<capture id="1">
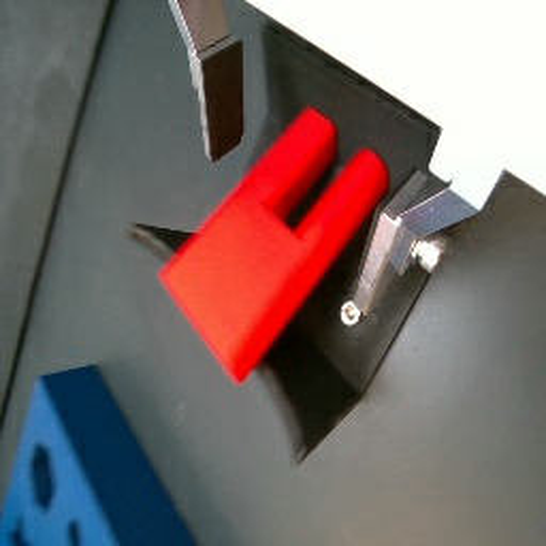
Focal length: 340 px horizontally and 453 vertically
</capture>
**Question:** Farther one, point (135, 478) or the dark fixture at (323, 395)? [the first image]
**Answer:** Point (135, 478)

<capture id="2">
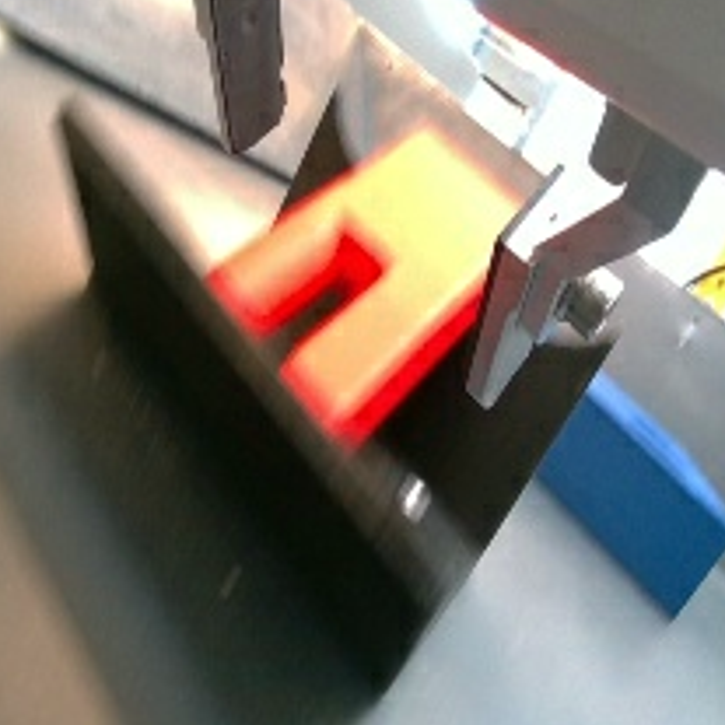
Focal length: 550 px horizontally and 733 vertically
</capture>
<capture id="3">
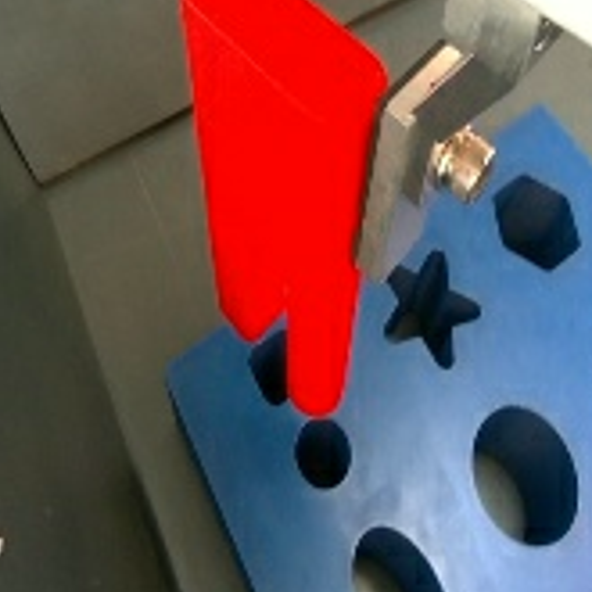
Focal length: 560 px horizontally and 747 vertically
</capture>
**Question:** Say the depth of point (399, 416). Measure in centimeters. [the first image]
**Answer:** 17.3 cm

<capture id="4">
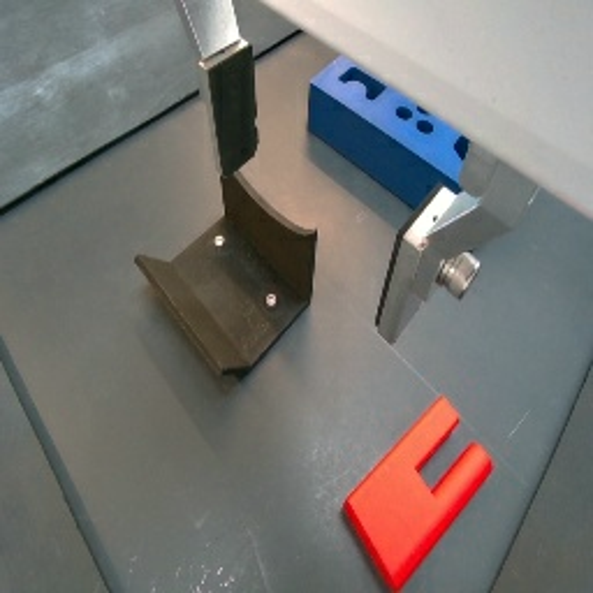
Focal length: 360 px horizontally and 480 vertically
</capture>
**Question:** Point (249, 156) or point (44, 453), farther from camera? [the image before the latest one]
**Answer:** Point (44, 453)

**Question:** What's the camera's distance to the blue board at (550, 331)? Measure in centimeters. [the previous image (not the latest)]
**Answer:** 26.0 cm

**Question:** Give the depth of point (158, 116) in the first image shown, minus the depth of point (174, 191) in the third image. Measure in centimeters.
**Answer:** -5.8 cm

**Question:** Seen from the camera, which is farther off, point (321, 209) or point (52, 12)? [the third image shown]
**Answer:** Point (52, 12)

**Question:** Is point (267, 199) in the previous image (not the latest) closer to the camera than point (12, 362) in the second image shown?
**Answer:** Nope

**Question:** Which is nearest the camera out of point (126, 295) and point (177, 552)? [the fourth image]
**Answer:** Point (177, 552)

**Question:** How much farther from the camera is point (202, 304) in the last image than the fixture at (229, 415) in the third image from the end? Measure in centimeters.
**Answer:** 21.4 cm

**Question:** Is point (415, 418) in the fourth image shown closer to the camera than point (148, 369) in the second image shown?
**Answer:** Nope

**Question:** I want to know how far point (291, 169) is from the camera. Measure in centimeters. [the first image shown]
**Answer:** 16.3 cm

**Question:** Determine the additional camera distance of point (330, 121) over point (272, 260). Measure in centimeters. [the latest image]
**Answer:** 8.2 cm

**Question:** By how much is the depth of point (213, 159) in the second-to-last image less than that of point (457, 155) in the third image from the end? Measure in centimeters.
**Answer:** 3.7 cm

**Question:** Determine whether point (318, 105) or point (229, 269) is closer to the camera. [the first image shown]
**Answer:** Point (229, 269)

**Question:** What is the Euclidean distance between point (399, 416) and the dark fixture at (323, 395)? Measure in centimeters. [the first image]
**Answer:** 5.0 cm

